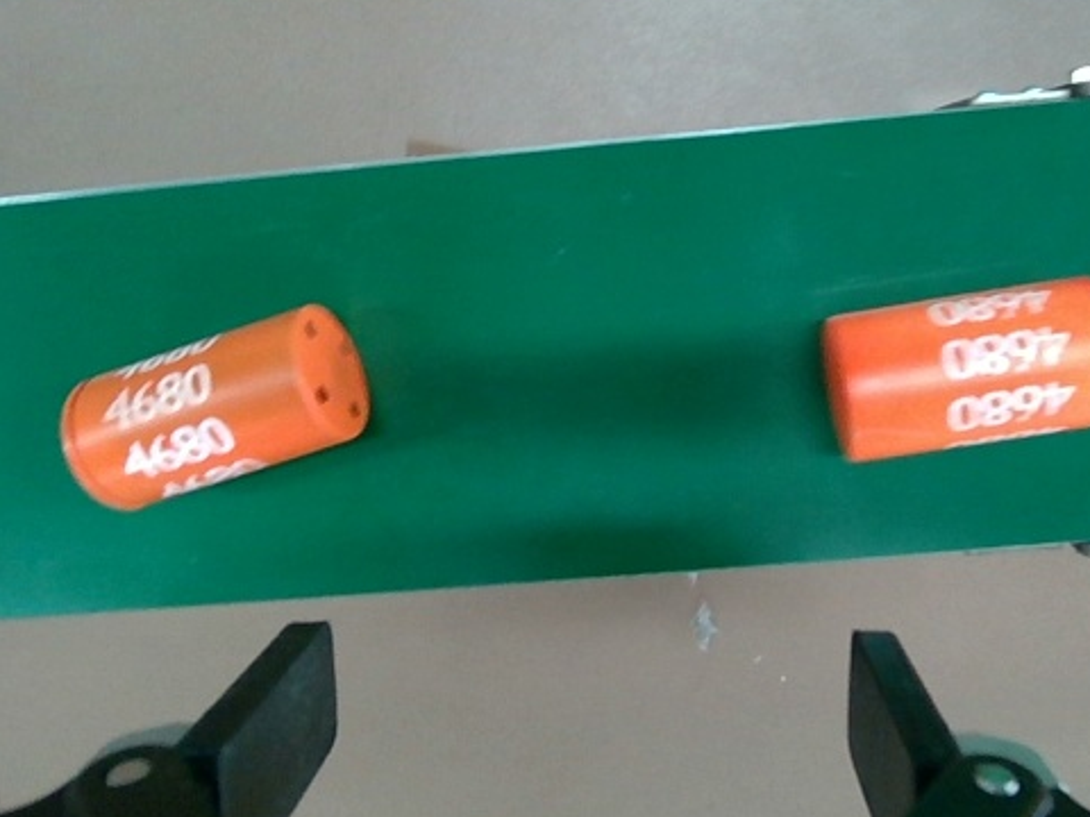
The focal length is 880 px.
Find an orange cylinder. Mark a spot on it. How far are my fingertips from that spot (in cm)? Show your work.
Where the fingertips would meet: at (599, 652), depth ≈ 16.4 cm
Orange cylinder: at (214, 409), depth ≈ 26.6 cm
Forward = object depth - fingertip depth = 26.6 - 16.4 = 10.2 cm
Right of the fingertips ≈ -12.4 cm
Down from the fingertips ≈ -3.6 cm
Distance = √(forward² + right² + down²) = √(10.2² + (-12.4)² + (-3.6)²) = 16.5 cm
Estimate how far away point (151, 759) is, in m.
0.11
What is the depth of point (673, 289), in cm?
29.0
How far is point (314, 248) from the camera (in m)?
0.29
